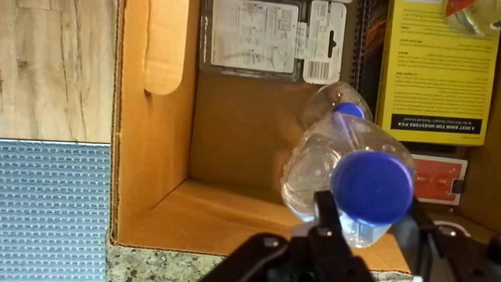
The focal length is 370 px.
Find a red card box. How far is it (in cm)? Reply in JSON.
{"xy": [439, 180], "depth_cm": 51.9}
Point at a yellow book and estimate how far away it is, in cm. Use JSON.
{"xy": [437, 91], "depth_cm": 47.3}
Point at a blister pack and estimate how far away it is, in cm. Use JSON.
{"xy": [255, 38], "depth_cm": 45.8}
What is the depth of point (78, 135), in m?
1.315
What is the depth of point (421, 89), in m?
0.471
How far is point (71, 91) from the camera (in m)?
1.282
